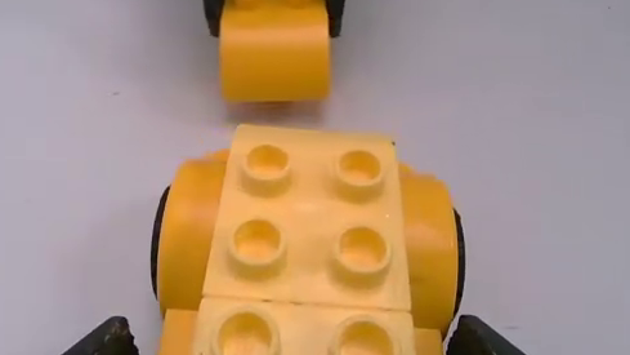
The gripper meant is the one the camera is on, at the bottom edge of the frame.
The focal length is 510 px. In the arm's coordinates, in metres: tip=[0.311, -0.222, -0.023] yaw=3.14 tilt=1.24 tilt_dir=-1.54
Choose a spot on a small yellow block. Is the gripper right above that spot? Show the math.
Small yellow block: pixel (275, 39)
Going straight down, the gripper lands at: (286, 346)
Error right in the picture: about -0.001 m
Error up in the picture: about 0.085 m
Picture right, in the arm's axes = (cos(yaw), sin(yaw)) = (cos(3.14), sin(3.14)) = (-1.000, 0.002)
Picture up, in the arm's axes = (-sin(yaw), cos(yaw)) = (-0.002, -1.000)
Move = error right * picture right + error up * picture up = -0.001 * (-1.000, 0.002) + 0.085 * (-0.002, -1.000) = (0.001, -0.085) m
Goal = tip + move = (0.311, -0.222) + (0.001, -0.085) = (0.312, -0.307) m
Length of the move = sqrt(0.001^2 + (-0.085)^2) = 0.085 m
Lined up (within 0.02 m)? 0.085 >= 0.02, so no
